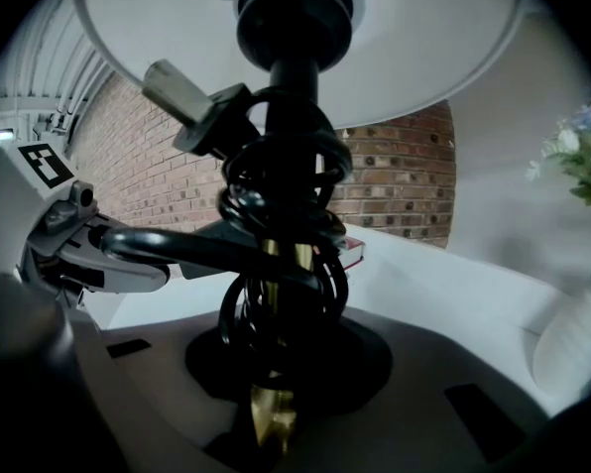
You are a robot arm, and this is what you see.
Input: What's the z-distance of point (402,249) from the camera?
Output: 264 millimetres
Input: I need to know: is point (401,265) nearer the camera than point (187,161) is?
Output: yes
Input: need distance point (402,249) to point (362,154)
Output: 407 millimetres
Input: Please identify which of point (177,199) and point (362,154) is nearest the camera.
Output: point (362,154)
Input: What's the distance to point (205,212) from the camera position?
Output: 666 millimetres
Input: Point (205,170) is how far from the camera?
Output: 592 millimetres
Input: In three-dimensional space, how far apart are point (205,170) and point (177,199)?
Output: 253 millimetres
